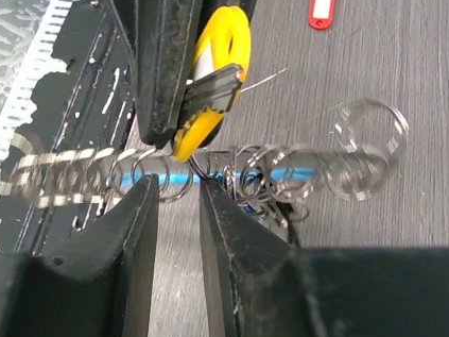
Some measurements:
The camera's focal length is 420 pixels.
Query: Suppose the yellow tag near (224, 43) stays put and the red-tagged key near (323, 2) gets nudged toward it. Seen from the camera, does the red-tagged key near (323, 2) slide right or left? Format: JSON
Result: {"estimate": "left"}
Query: If the gripper traveled in a straight line from the camera to each object, which trip would be shorter, the yellow tag near (224, 43) or the red-tagged key near (323, 2)? Format: JSON
Result: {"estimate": "the yellow tag"}
Query: Would the red-tagged key near (323, 2) be on the right or left hand side of a person looking over the camera's shoulder? Format: JSON
Result: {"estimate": "right"}
Query: If depth is the z coordinate along the optical axis, pointing away from the lens, is the depth of the red-tagged key near (323, 2) higher than that of the yellow tag near (224, 43)? Format: JSON
Result: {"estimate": "yes"}
